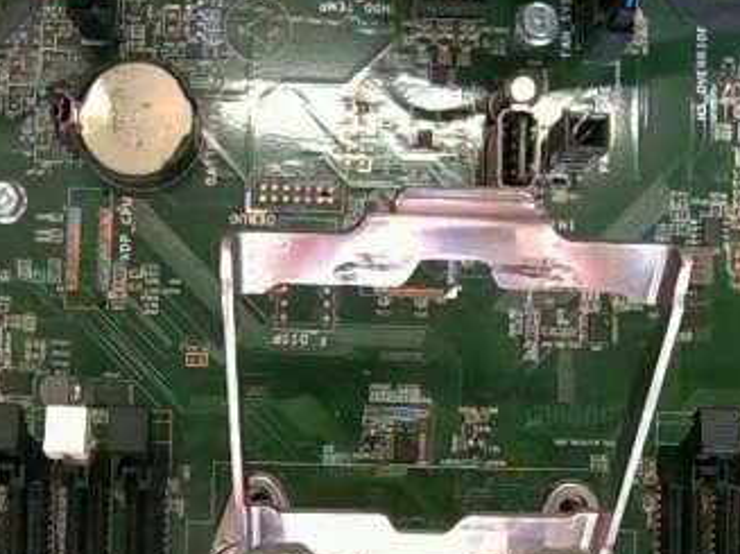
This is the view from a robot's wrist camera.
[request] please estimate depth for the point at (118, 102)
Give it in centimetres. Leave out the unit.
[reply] 15.8
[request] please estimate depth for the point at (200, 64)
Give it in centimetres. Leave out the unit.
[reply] 16.6
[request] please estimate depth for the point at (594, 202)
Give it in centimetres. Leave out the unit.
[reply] 16.6
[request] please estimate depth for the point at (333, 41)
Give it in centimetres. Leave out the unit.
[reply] 16.7
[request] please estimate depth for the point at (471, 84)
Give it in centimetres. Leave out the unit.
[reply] 16.8
